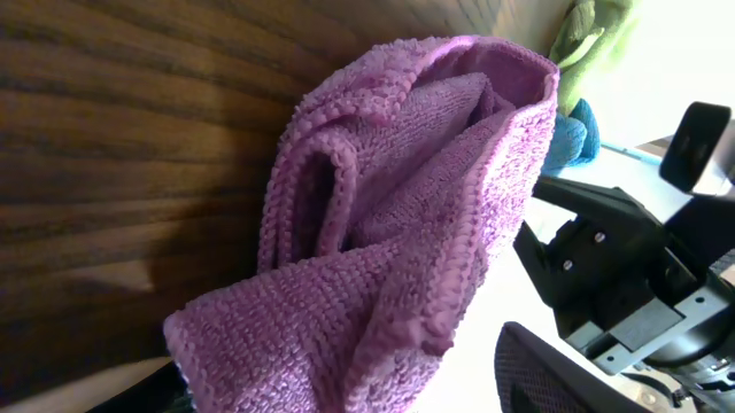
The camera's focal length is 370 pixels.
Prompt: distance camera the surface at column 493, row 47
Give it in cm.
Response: Roughly 9.9 cm.

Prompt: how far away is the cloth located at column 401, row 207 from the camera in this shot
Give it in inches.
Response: Roughly 3.3 in.

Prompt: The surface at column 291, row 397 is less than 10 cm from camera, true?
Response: Yes.

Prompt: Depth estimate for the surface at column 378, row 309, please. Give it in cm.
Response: Roughly 6.3 cm.

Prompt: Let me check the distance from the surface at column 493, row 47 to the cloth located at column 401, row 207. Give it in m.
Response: Roughly 0.053 m.

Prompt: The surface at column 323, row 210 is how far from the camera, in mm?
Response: Roughly 79 mm.

